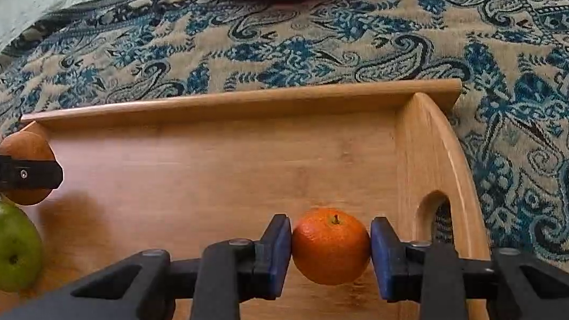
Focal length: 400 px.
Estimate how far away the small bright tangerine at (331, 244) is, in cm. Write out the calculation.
True size ≈ 2.7 cm
Edges: (331, 208), (331, 285)
Size in the image = 285 − 208 = 77 px
Depth = focal length × true size / size in the image = 400 × 2.7 / 77 = 14.0 cm
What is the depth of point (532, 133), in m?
0.220
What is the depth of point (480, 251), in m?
0.145
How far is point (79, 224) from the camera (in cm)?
22.3
